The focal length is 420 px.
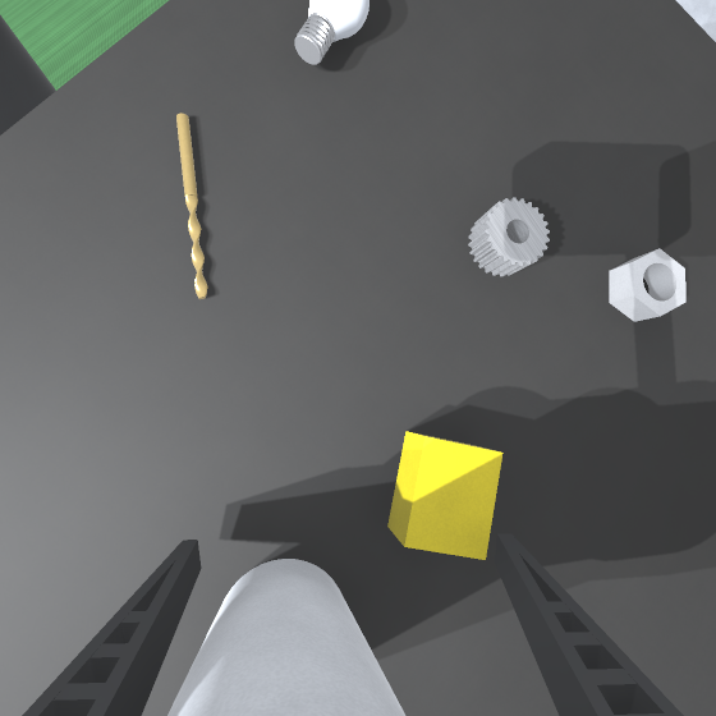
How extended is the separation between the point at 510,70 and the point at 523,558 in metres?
0.202

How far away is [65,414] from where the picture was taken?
0.474 feet

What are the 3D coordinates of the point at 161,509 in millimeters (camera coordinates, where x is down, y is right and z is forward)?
(53, -69, 147)

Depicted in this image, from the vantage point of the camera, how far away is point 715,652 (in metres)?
0.181

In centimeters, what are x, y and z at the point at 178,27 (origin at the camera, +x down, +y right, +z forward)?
(-13.0, -7.0, 16.4)

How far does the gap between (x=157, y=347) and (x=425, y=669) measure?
157 millimetres

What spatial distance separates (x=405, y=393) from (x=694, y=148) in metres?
0.190

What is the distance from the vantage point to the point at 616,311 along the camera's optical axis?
18.8 centimetres

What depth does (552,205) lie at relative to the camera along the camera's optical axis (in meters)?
0.187

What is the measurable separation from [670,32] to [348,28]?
0.554 ft

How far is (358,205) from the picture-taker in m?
0.171

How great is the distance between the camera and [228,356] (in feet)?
0.512

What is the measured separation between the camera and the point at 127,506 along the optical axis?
5.72 inches

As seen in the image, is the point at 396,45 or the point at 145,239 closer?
the point at 145,239

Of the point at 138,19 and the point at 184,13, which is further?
the point at 138,19

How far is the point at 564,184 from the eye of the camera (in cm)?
18.9
